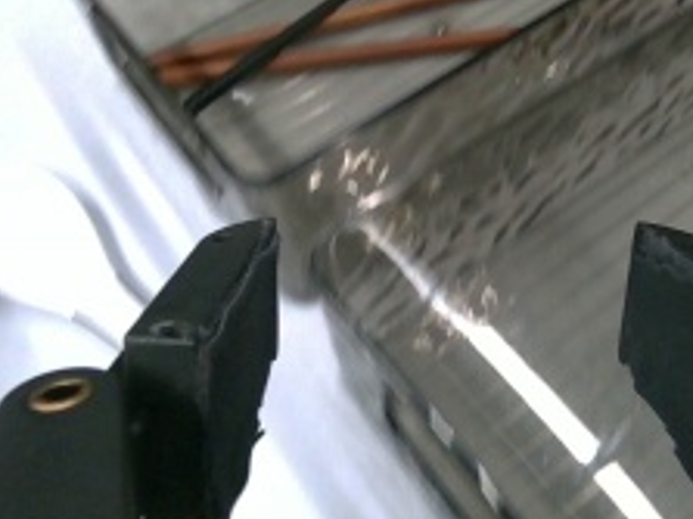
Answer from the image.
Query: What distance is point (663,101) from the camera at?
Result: The depth is 0.236m.
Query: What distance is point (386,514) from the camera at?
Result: The depth is 0.205m.
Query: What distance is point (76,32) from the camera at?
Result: The depth is 0.323m.
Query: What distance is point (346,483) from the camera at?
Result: The depth is 0.211m.
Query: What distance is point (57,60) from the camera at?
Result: The depth is 0.314m.
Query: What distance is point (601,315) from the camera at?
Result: The depth is 0.229m.
